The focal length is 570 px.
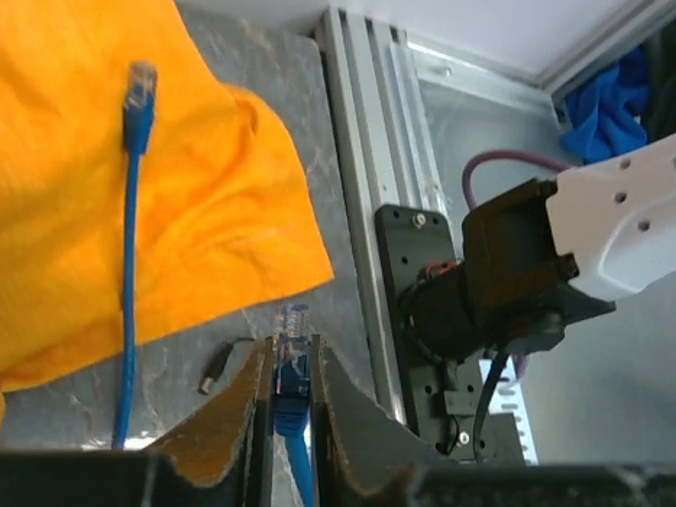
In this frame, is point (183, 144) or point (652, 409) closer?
point (183, 144)

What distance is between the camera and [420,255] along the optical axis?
45.3 centimetres

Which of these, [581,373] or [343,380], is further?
[581,373]

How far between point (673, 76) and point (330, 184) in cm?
41.0

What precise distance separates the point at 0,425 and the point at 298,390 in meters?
0.21

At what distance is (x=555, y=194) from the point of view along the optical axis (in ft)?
1.03

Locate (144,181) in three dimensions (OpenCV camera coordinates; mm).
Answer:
(-105, -39, 301)

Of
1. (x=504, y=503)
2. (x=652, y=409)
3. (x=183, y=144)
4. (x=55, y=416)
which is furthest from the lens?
(x=652, y=409)

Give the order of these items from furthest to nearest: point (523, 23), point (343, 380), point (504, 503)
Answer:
point (523, 23), point (343, 380), point (504, 503)

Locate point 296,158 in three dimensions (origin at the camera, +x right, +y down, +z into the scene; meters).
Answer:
(-0.031, -0.068, 0.409)

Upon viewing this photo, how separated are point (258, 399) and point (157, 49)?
222 mm

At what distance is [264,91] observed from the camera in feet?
1.49

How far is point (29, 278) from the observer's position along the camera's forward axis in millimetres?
253

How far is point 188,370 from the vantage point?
0.33m

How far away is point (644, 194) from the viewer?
277 millimetres

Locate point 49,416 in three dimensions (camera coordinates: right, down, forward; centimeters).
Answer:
(-15.0, 8.4, 27.9)

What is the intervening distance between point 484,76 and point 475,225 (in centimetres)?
33.4

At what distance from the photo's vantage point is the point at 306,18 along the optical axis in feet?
1.79

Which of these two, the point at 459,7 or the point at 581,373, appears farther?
the point at 459,7

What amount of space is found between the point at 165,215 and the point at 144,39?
0.319 feet

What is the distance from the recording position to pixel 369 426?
8.8 cm

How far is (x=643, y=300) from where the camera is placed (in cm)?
60.7

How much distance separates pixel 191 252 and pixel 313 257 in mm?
94
